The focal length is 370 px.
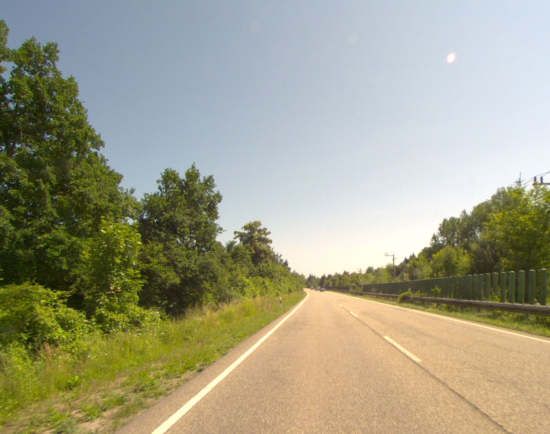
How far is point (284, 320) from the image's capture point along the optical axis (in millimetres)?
18985

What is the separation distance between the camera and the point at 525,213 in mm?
17893

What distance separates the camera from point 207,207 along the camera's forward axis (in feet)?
140

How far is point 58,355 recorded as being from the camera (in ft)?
24.6

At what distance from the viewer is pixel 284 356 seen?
8795mm

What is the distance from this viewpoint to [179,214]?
3710cm

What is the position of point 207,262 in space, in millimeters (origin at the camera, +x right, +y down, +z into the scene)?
(-6344, 4587, 37175)

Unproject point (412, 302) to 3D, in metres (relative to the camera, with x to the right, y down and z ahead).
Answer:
(10.79, 6.54, 27.22)

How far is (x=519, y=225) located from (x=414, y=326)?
9594mm

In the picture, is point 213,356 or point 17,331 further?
point 213,356

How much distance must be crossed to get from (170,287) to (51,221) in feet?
51.4

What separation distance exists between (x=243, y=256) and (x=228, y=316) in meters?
49.1

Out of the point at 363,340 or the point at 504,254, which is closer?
the point at 363,340

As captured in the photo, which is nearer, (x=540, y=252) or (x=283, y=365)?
(x=283, y=365)

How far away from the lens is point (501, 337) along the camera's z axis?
32.1 ft

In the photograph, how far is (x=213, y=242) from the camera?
4015 centimetres

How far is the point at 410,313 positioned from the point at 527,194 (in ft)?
28.1

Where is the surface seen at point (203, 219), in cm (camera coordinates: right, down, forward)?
(-700, 56, 4003)

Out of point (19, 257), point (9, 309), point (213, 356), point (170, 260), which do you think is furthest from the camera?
point (170, 260)

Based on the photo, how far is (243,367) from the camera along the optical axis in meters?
7.88

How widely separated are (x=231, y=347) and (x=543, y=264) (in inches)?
653

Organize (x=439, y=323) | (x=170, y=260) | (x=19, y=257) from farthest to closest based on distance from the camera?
1. (x=170, y=260)
2. (x=19, y=257)
3. (x=439, y=323)

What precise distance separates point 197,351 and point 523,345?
881 centimetres
